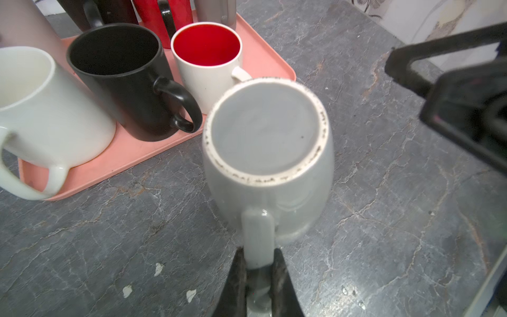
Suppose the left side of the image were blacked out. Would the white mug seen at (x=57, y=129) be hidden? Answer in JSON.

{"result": "yes"}

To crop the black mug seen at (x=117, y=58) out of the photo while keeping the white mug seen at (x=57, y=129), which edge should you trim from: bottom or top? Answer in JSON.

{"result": "top"}

